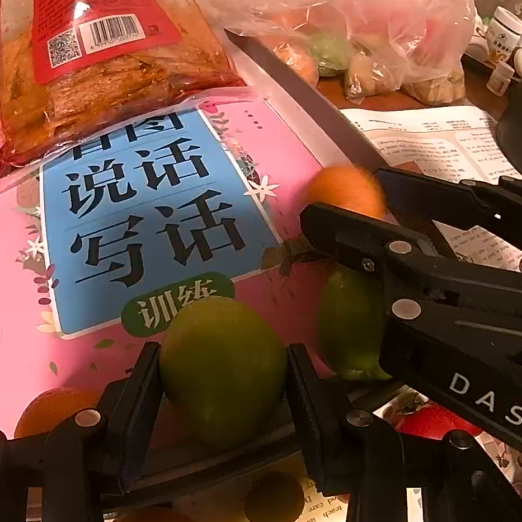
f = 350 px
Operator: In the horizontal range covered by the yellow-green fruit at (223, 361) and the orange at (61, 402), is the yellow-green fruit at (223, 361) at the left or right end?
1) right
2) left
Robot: 1
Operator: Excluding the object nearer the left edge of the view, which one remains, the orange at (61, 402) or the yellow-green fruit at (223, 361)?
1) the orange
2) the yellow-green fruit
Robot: 2
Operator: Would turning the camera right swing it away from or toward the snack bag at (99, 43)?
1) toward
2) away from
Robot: 2
